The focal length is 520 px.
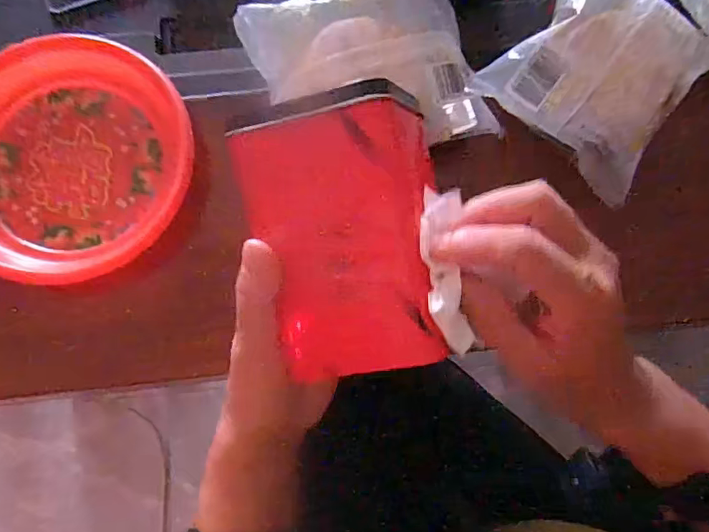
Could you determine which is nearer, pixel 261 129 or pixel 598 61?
pixel 261 129

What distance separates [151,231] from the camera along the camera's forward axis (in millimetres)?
363

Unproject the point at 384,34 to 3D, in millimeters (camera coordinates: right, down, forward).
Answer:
(21, -142, 342)

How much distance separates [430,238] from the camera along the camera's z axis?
0.772ft

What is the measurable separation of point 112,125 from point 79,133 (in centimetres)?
2.4

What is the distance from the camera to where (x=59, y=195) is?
0.39 meters

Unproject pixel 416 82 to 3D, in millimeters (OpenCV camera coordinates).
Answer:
(41, -111, 333)

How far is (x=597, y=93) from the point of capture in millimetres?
321

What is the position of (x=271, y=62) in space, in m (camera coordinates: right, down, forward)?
(-0.052, -0.132, 0.368)

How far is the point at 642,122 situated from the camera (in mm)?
323

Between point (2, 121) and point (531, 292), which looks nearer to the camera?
point (531, 292)

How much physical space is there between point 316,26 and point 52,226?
8.79 inches

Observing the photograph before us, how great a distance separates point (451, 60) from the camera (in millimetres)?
343

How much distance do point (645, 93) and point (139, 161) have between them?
0.34 metres

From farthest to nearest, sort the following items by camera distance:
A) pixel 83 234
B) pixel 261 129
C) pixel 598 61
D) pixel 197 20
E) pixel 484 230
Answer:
1. pixel 197 20
2. pixel 83 234
3. pixel 598 61
4. pixel 261 129
5. pixel 484 230

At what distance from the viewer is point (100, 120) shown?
39.7 centimetres

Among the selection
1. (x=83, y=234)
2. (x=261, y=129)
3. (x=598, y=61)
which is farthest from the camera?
(x=83, y=234)

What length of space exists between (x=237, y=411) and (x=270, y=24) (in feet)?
0.81

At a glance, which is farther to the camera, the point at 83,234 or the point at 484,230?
the point at 83,234

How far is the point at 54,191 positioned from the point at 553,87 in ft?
1.12

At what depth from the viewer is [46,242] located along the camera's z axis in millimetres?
374

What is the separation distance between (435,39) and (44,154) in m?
0.28

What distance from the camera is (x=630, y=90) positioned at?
322 mm
